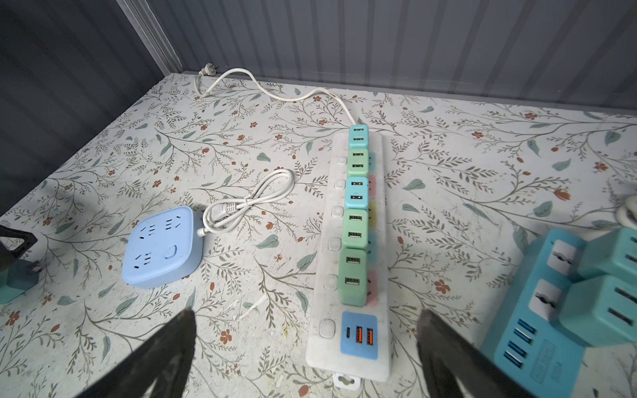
If the gripper heads right from where it is now, is it moving toward the blue USB block seen at (357, 184)? Write 1 for yes and 0 for no.
1
Would the gripper be moving toward the white power strip if it traveled left? Write 1 for yes and 0 for no.
0
Determine whether a 10 centimetres forward translation of the gripper moves the fingertips beyond the point level with the white power strip. Write 1 for yes and 0 for no.
1
When the white power strip is moved to the blue USB block seen at (357, 184), is the motion up or down in the image?
Up
